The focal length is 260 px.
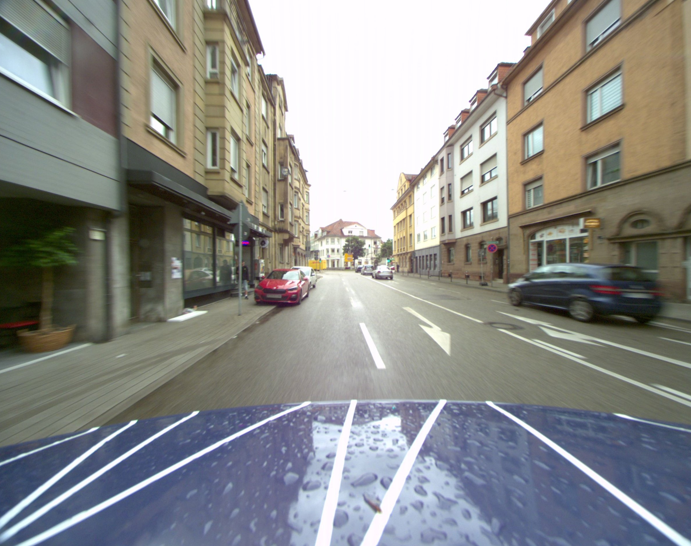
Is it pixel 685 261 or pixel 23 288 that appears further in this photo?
pixel 685 261

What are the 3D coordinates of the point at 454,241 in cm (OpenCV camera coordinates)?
(1126, -327, 2655)

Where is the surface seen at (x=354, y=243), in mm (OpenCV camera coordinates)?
(3029, -8727, 75981)

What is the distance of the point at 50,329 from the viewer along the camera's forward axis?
519 centimetres

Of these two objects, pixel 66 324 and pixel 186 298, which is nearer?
pixel 66 324

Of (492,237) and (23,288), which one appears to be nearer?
(23,288)

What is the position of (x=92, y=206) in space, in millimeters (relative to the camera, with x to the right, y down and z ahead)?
(-4679, -1247, 5063)

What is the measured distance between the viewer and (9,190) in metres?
3.83

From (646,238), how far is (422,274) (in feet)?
84.9

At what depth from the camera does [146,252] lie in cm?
728

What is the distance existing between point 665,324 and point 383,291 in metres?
11.2

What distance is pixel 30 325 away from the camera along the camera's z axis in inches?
199

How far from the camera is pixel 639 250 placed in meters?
10.3

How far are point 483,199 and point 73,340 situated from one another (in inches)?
951

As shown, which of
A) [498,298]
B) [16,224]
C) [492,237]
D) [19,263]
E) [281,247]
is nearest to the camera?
[19,263]

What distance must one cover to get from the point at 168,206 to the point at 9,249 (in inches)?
122

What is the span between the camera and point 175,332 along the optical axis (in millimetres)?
6825

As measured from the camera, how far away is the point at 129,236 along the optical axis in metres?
7.03

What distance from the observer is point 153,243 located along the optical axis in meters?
7.26

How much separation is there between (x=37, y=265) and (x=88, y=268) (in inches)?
27.3

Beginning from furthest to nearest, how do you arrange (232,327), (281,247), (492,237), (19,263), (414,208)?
(414,208) > (281,247) > (492,237) > (232,327) > (19,263)

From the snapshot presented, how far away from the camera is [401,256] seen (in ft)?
166

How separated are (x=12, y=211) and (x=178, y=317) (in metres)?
4.03
